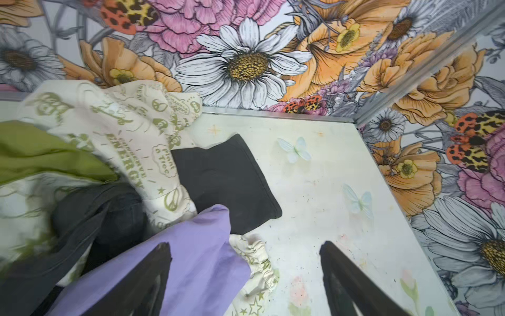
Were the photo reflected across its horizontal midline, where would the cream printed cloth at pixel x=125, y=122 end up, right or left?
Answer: left
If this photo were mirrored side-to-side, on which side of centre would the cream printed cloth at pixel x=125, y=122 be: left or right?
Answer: right
